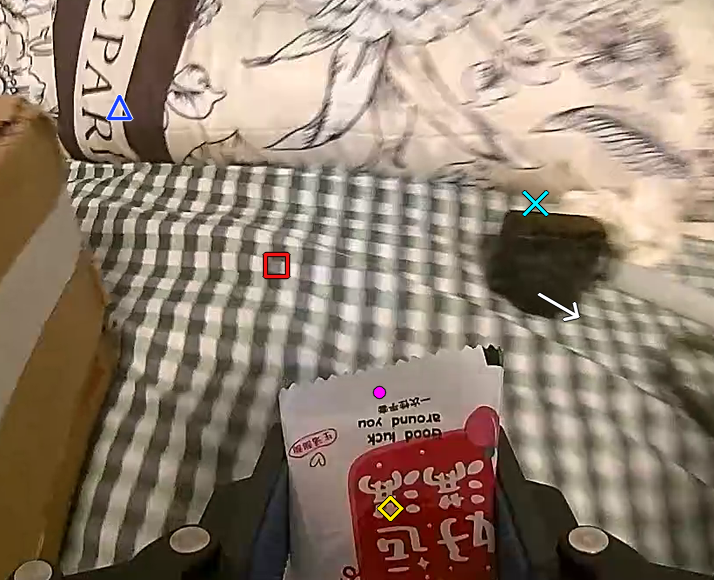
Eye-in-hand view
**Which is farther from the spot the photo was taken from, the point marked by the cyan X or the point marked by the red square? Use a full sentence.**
Looking at the point marked by the cyan X and the point marked by the red square, the one further back is the point marked by the cyan X.

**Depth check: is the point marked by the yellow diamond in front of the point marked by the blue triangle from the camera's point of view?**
yes

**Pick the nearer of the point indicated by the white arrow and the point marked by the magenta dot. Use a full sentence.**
Measured from the camera, the closer of the point indicated by the white arrow and the point marked by the magenta dot is the point marked by the magenta dot.

